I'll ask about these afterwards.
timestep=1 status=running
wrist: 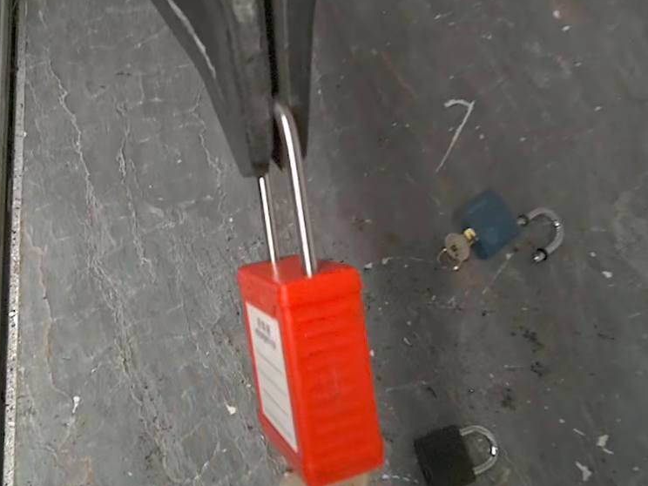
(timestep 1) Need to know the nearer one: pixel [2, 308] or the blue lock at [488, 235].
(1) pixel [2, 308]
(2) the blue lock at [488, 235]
(1)
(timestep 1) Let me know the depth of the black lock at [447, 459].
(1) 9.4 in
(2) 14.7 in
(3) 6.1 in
(2)
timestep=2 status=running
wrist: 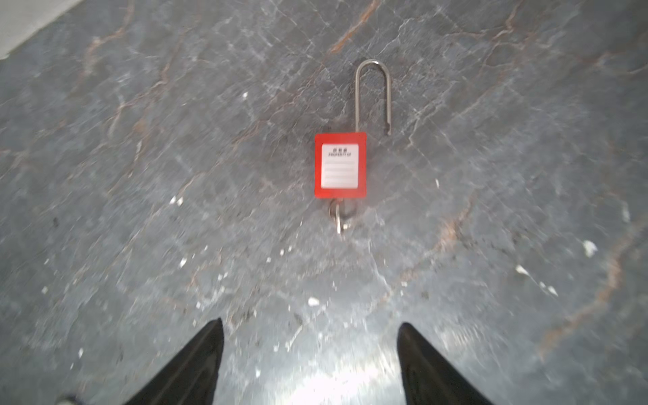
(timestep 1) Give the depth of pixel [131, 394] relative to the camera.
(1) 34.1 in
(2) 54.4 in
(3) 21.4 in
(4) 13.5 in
(4)
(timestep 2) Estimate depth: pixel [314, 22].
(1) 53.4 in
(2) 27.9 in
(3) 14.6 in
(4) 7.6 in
(4)
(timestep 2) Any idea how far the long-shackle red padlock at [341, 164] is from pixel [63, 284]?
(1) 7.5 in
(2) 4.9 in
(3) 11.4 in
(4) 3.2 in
(3)
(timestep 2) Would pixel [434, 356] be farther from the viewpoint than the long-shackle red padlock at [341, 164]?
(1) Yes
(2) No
(2)
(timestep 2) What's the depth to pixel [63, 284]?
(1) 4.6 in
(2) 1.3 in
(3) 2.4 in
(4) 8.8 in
(4)
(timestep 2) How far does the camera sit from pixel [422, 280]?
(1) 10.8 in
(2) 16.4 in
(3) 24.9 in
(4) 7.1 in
(4)
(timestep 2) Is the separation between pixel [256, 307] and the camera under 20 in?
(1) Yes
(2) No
(1)
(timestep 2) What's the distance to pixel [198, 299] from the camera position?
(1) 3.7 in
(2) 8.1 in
(2)
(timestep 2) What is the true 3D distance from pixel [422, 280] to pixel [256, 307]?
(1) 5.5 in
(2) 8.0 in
(1)
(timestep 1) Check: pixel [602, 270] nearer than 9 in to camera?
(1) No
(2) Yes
(1)
